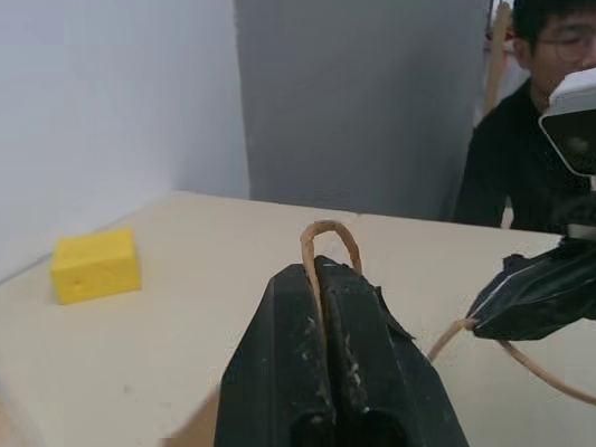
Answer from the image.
Guess how far the surface at (567, 60) is from the lens.
Options: 816 millimeters | 1461 millimeters
816 millimeters
Assess if the surface at (344, 291) is at a larger distance from the camera than the surface at (124, 282).
Options: Yes | No
No
Camera-to-surface at (585, 270) range?
Options: 279 millimeters | 168 millimeters
168 millimeters
